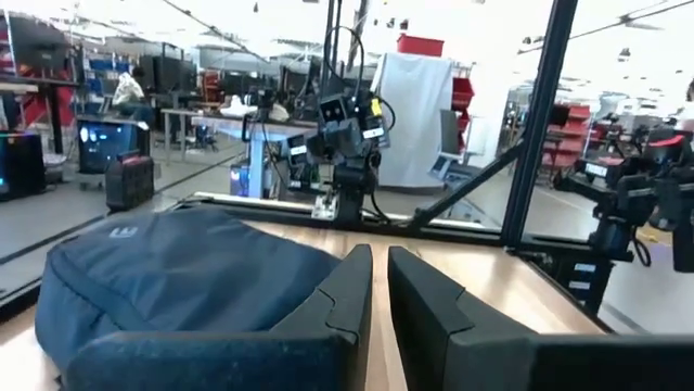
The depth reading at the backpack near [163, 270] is 0.33 metres.
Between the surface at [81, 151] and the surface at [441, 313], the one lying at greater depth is the surface at [81, 151].
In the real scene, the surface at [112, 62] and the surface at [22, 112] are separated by 1.14 metres, point to point.
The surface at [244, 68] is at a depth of 4.59 metres.
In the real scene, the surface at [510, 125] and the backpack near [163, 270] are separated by 4.74 metres, point to point.
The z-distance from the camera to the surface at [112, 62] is 4.16 metres.
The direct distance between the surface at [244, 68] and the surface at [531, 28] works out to 3.64 metres.
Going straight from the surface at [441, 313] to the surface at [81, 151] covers 4.34 metres.
